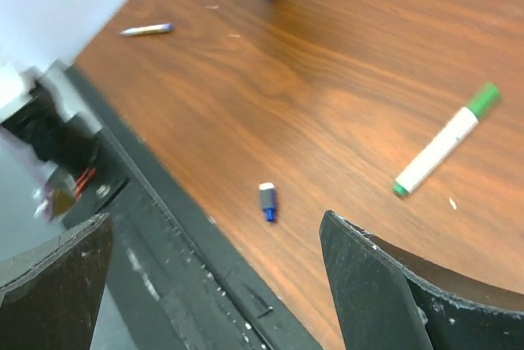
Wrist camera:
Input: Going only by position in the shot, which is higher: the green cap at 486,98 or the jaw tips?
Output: The green cap at 486,98.
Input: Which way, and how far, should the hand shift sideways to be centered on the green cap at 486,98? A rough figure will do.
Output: Right by 23 cm.
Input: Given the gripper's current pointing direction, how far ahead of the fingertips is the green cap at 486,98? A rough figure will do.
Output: Roughly 18 cm.
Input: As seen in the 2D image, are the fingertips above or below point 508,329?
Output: Above.
